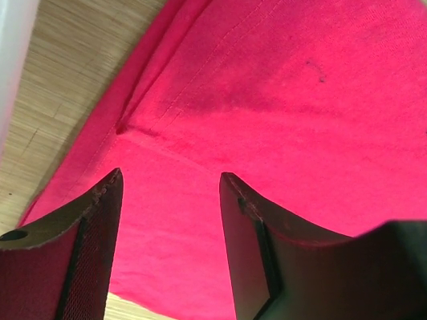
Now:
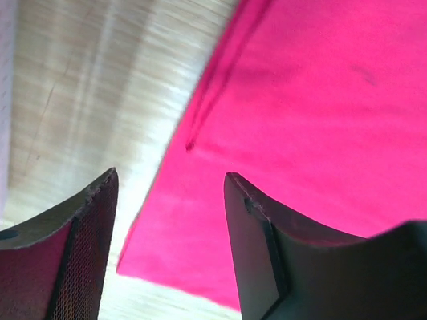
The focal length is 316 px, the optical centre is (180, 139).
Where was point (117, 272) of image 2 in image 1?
hidden
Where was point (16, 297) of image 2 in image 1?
on the gripper
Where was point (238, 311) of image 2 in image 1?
out of view
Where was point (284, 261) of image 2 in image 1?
on the gripper
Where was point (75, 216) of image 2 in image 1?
on the gripper
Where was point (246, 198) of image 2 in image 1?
on the gripper
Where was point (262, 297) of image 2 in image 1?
on the gripper
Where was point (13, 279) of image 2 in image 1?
on the gripper
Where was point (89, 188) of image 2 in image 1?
on the gripper
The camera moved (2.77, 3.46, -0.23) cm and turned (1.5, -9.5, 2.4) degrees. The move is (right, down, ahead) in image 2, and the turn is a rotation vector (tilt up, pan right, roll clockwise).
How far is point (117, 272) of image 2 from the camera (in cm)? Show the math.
Match in image 1: hidden, so can't triangulate
Depth ≈ 31.9 cm
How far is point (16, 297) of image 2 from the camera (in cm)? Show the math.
Match in image 1: it moves with the camera, so can't triangulate
Depth ≈ 5.7 cm
